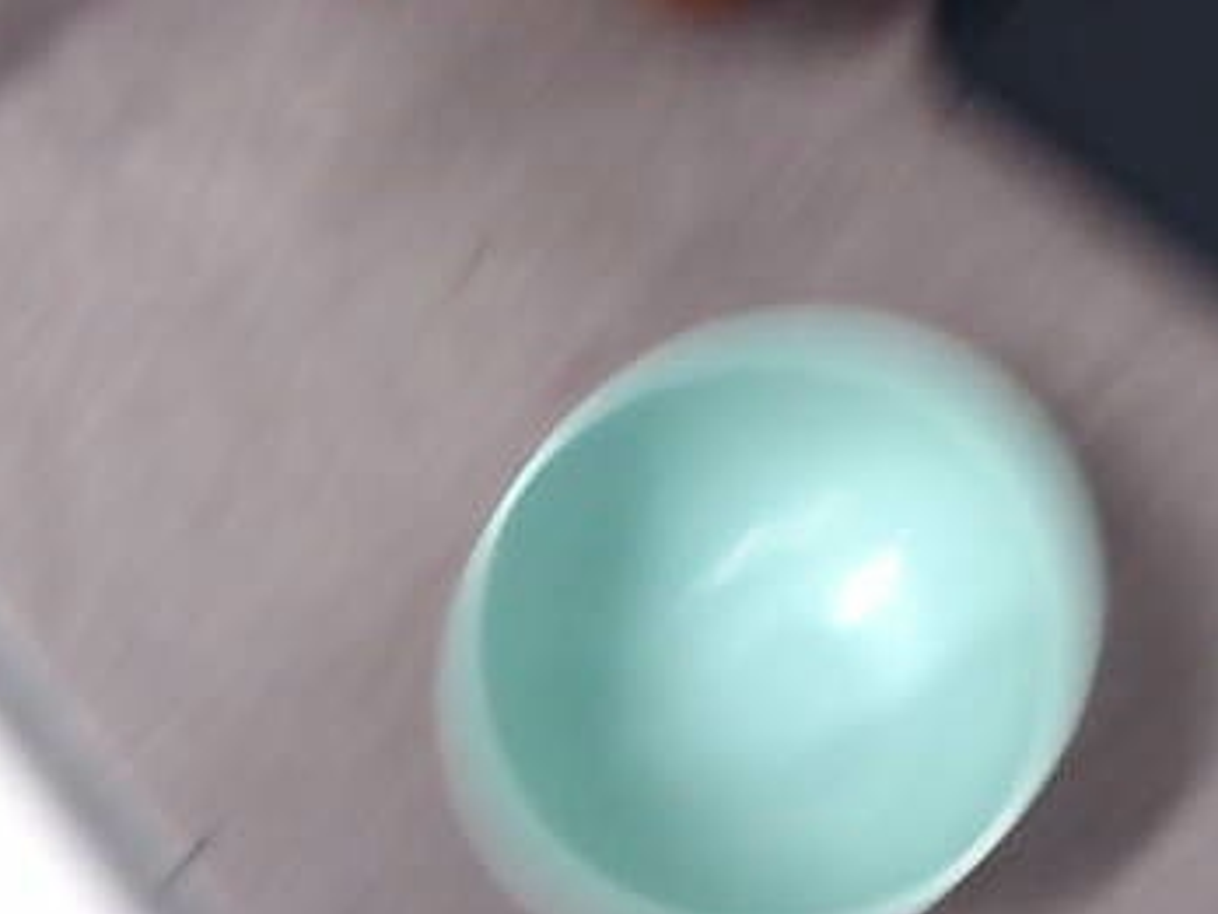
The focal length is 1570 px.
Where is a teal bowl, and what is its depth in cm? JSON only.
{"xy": [771, 646], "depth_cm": 35.0}
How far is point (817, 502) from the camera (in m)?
0.348
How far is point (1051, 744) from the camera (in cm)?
28.6
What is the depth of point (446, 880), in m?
0.357
